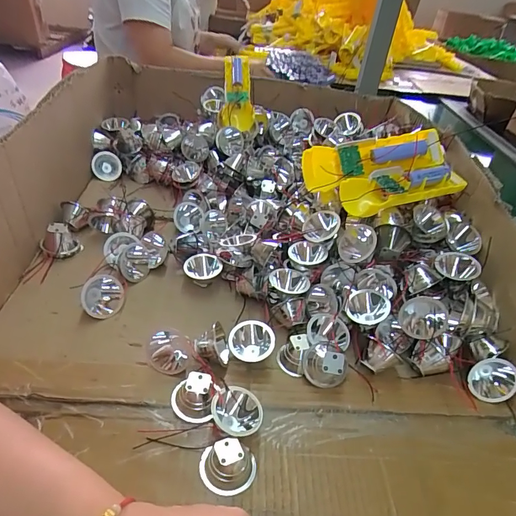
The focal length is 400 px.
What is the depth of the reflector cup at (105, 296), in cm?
41.3
